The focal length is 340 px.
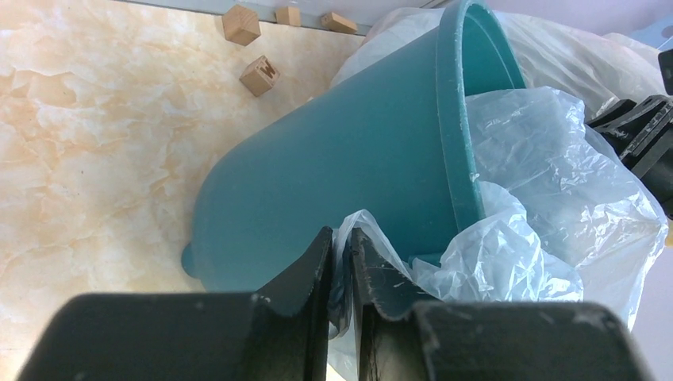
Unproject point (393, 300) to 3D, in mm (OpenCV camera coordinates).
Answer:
(11, 23, 73)

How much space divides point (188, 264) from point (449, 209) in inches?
10.05

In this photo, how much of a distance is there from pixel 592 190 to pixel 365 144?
14.0 cm

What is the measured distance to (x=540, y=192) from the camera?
20.8 centimetres

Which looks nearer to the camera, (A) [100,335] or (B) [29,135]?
(A) [100,335]

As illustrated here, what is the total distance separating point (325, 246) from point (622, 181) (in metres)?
0.198

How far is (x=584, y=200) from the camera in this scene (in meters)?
0.199

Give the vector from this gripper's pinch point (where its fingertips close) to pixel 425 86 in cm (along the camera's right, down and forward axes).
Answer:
(4.0, -6.9, 1.3)

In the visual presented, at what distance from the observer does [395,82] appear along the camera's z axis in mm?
180

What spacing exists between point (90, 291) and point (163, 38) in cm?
24.3

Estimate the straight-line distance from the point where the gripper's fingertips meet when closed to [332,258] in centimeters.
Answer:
3.0

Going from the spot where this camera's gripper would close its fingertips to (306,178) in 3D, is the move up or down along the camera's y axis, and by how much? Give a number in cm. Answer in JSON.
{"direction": "up", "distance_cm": 2.7}

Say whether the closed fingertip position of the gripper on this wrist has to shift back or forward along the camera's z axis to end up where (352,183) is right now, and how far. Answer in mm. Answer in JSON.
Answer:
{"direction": "forward", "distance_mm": 31}

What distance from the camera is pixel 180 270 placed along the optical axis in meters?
0.307

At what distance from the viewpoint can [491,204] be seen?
0.461 feet

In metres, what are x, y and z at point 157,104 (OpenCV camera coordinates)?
(-0.174, -0.081, 0.321)

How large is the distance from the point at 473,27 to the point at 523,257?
0.544ft

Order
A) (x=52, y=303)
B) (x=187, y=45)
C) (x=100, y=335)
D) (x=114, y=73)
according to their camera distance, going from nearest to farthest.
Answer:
(x=100, y=335)
(x=52, y=303)
(x=114, y=73)
(x=187, y=45)

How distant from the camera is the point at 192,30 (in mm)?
367

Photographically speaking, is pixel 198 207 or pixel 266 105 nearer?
pixel 198 207

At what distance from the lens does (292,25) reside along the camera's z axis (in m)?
0.506

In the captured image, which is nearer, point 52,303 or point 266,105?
point 52,303

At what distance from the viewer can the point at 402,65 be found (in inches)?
7.23

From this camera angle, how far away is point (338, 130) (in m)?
0.198

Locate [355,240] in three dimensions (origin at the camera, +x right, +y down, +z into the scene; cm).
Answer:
(0.5, 1.8, 12.4)

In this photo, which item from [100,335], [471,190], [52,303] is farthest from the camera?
[52,303]

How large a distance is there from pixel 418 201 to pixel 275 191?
0.346ft
